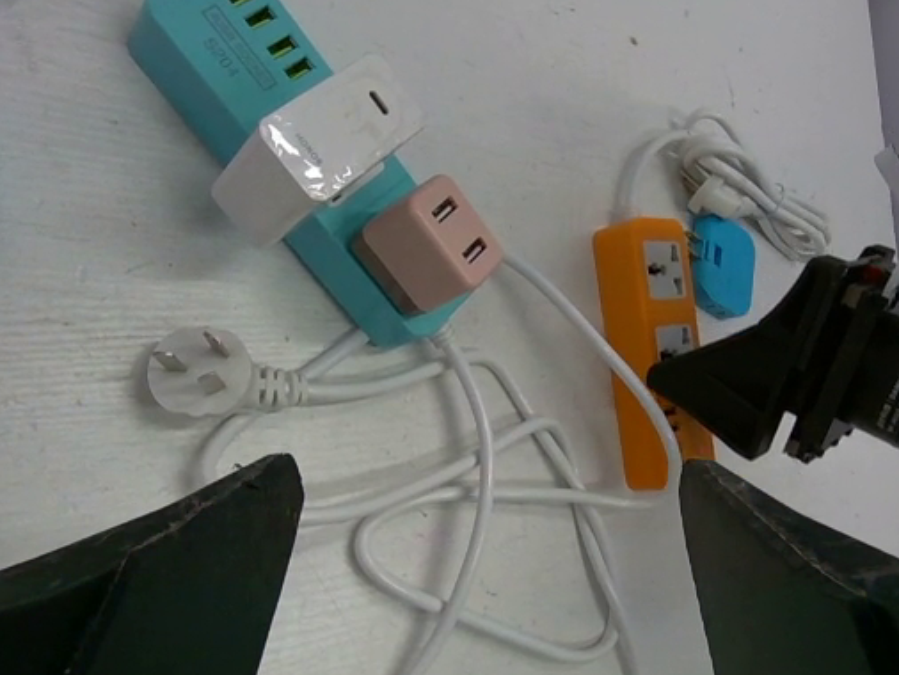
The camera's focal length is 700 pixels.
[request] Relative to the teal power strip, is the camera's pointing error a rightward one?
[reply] yes
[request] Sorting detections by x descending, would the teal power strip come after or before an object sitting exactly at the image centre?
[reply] after
